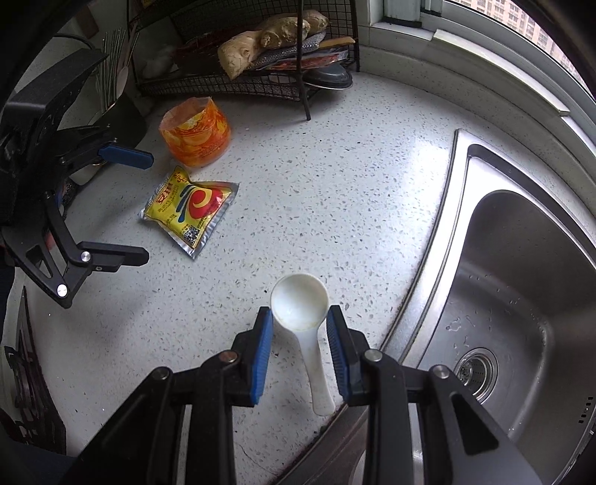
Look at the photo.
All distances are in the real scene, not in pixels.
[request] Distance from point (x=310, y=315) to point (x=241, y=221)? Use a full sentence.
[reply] The direct distance between point (x=241, y=221) and point (x=310, y=315) works out to 3.6 in.
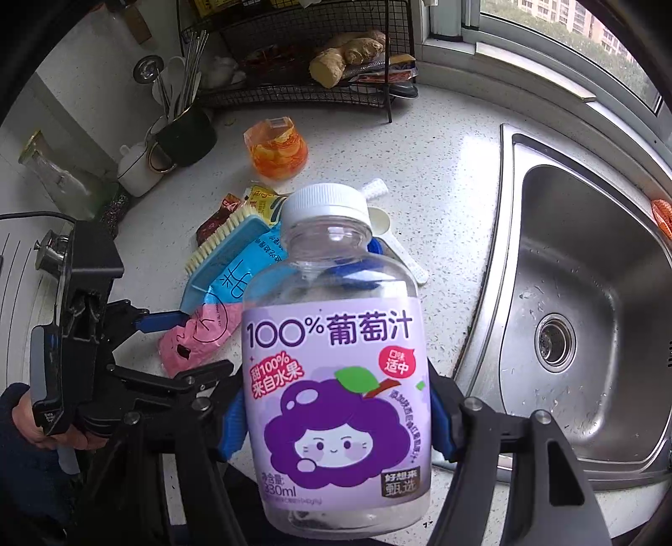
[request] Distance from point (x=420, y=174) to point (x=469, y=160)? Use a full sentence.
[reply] The direct distance between point (x=469, y=160) and point (x=420, y=174) works out to 2.7 in.
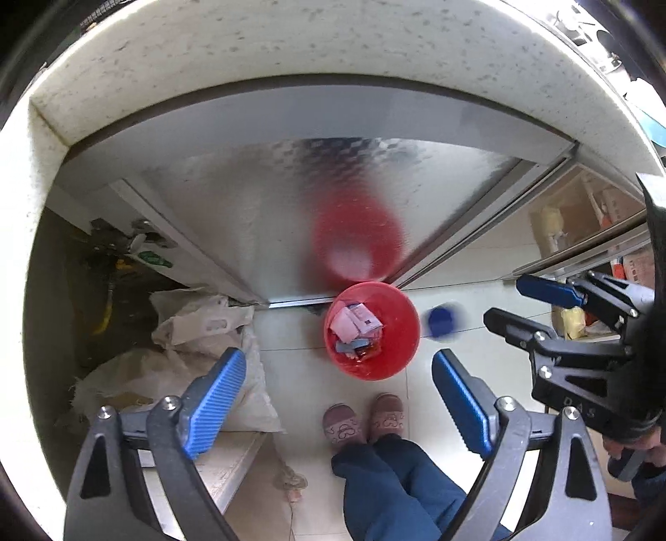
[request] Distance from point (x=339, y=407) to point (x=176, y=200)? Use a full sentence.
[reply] The direct distance between point (x=176, y=200) and point (x=339, y=407) works out to 28.0 in.
